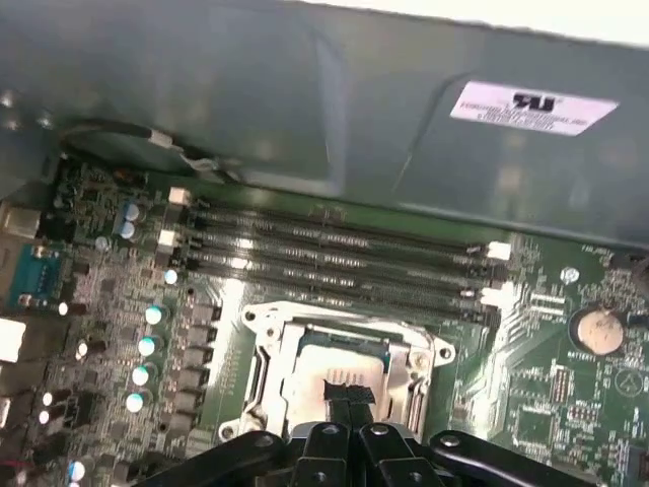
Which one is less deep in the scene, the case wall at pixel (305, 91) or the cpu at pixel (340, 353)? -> case wall
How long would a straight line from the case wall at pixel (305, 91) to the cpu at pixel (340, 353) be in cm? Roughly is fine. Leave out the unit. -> 12
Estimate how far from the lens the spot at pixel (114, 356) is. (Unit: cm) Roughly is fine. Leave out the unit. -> 20
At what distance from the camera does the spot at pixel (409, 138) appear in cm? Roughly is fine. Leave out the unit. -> 12
